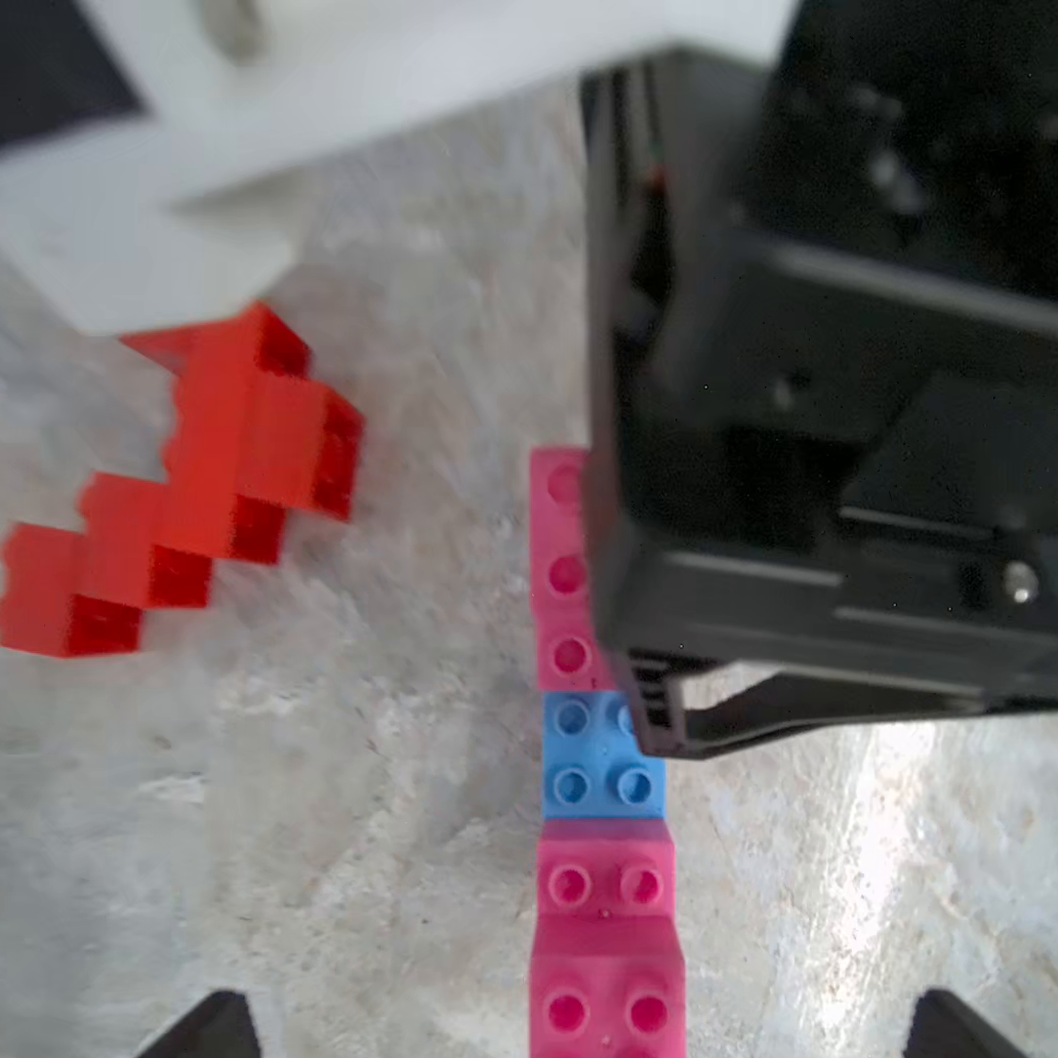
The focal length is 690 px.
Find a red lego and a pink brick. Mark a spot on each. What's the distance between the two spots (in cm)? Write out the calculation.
Red lego: pixel (47, 621), depth ≈ 18.2 cm
Pink brick: pixel (608, 967), depth ≈ 13.7 cm
Gap in the image plane ≈ 16.0 cm
Depth gap = 18.2 - 13.7 = 4.5 cm
Total distance = √(gap in the image plane² + depth gap²) = √(16.0² + 4.5²) = 16.6 cm
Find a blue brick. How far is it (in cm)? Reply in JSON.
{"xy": [601, 783], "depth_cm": 17.2}
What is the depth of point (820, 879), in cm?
21.3
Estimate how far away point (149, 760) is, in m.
0.214
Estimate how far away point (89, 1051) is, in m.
0.217
